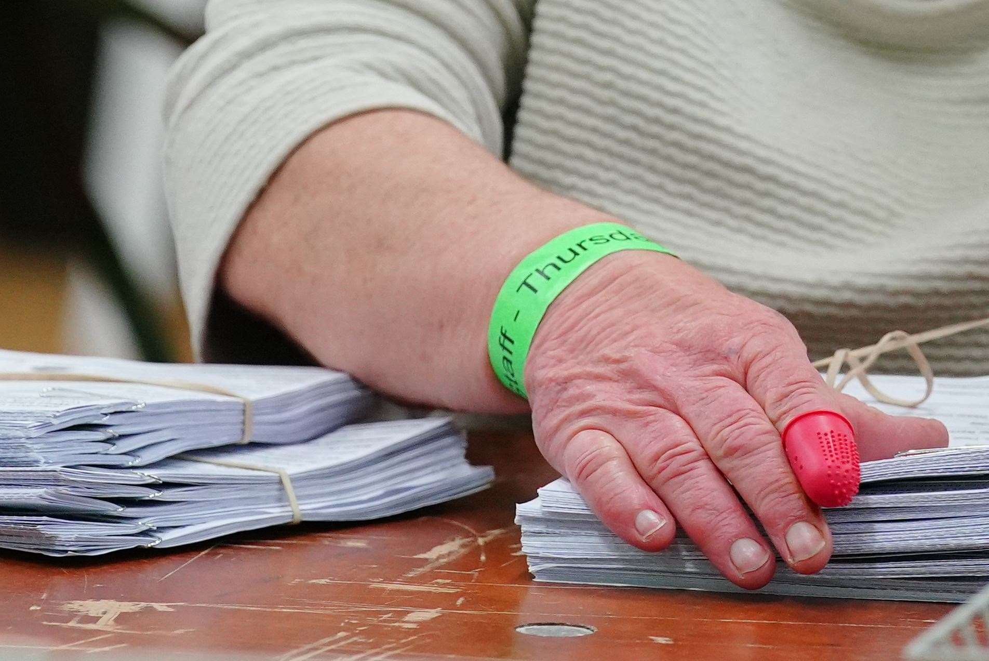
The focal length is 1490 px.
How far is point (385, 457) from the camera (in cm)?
60.1
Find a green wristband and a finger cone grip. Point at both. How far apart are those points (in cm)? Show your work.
Green wristband: at (545, 290), depth ≈ 55.3 cm
Finger cone grip: at (824, 456), depth ≈ 44.9 cm
Gap across the image ≈ 9.6 cm
Depth gap = 55.3 − 44.9 = 10.4 cm
Total distance = √(gap across the image² + depth gap²) = √(9.6² + 10.4²) = 14.2 cm
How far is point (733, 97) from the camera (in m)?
0.738
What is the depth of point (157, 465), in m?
0.544
